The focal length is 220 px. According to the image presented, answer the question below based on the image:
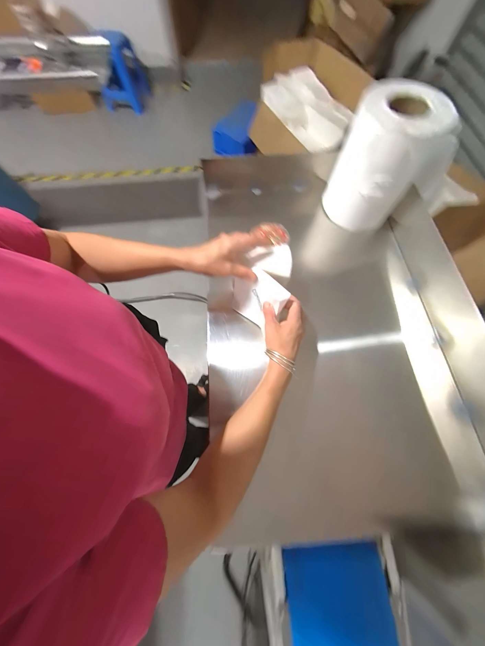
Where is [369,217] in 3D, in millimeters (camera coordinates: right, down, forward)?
(355, -300, 611)

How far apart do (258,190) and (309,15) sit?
196.2 cm

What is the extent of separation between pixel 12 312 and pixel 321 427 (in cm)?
66.9

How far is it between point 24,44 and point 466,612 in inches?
76.89

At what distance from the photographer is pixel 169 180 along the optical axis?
1.880 m

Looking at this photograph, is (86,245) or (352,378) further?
(352,378)

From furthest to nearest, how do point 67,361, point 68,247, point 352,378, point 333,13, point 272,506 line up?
point 333,13 → point 352,378 → point 272,506 → point 68,247 → point 67,361

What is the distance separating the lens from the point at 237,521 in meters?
0.497

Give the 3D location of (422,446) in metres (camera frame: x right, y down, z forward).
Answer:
(0.432, 0.292, 0.545)

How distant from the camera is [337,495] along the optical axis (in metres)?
0.536

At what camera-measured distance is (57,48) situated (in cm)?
85.2

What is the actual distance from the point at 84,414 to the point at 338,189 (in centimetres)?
73.7

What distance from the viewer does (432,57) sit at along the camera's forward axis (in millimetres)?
1314

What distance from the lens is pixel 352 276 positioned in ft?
2.181

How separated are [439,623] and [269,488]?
0.309 meters

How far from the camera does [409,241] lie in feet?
1.933

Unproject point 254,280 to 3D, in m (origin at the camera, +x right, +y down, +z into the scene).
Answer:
(0.023, -0.083, 0.413)

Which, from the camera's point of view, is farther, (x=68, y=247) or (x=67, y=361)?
(x=68, y=247)

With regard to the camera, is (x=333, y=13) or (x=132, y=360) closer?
(x=132, y=360)

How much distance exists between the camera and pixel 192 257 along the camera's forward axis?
369 mm

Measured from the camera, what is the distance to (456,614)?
32.4 cm

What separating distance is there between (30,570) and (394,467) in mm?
674

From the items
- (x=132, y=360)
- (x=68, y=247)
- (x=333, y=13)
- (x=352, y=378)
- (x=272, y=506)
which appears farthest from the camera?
(x=333, y=13)
